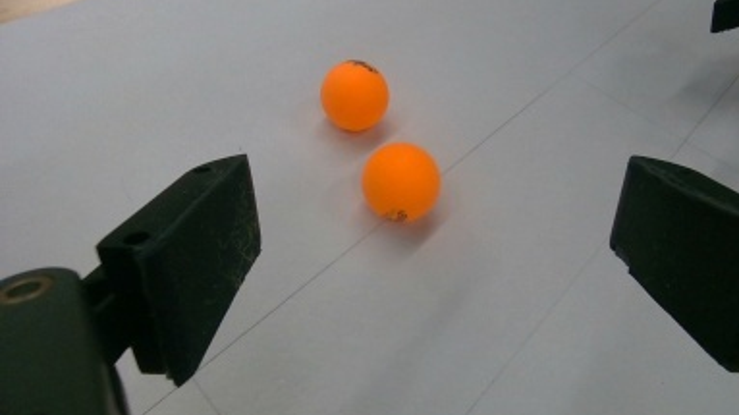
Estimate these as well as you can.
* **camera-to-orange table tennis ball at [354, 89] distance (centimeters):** 23.1
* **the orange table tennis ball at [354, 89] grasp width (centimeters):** 3.8
